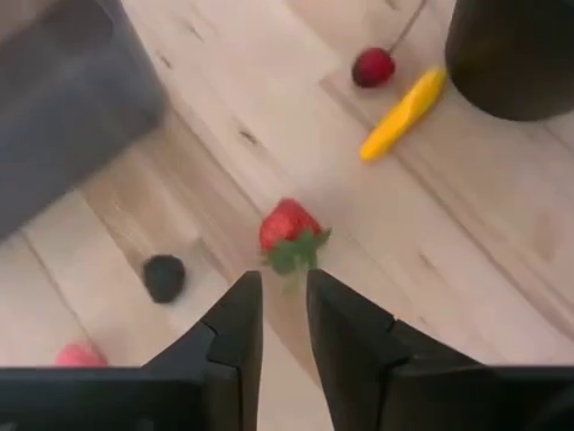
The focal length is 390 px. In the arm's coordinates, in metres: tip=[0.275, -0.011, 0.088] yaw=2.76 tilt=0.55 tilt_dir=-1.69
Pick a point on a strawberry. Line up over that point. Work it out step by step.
Strawberry: at (289, 230)
Where the gripper would land: (297, 284)
Offset right in the picture ≈ -0.002 m
Offset up in the picture ≈ 0.026 m
Picture right, in the arm's axes = (cos(yaw), sin(yaw)) = (cos(2.76), sin(2.76)) = (-0.928, 0.372)
Picture up, in the arm's axes = (-sin(yaw), cos(yaw)) = (-0.372, -0.928)
Move = offset right × picture right + offset up × picture up = -0.002 × (-0.928, 0.372) + 0.026 × (-0.372, -0.928) = (-0.008, -0.025) m
New position = tip + move = (0.275, -0.011) + (-0.008, -0.025) = (0.267, -0.036) m
Length of the move = √((-0.008)² + (-0.025)²) = 0.026 m
Lined up to begin with (within 0.02 m)? 0.026 ≥ 0.02, so no
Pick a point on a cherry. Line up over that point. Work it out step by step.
Cherry: at (373, 66)
Where the gripper would land: (297, 284)
Offset right in the picture ≈ 0.045 m
Offset up in the picture ≈ 0.119 m
Picture right, in the arm's axes = (cos(yaw), sin(yaw)) = (cos(2.76), sin(2.76)) = (-0.928, 0.372)
Picture up, in the arm's axes = (-sin(yaw), cos(yaw)) = (-0.372, -0.928)
Move = offset right × picture right + offset up × picture up = 0.045 × (-0.928, 0.372) + 0.119 × (-0.372, -0.928) = (-0.086, -0.094) m
New position = tip + move = (0.275, -0.011) + (-0.086, -0.094) = (0.189, -0.105) m
Length of the move = √((-0.086)² + (-0.094)²) = 0.127 m
Lined up to begin with (within 0.02 m)? 0.127 ≥ 0.02, so no
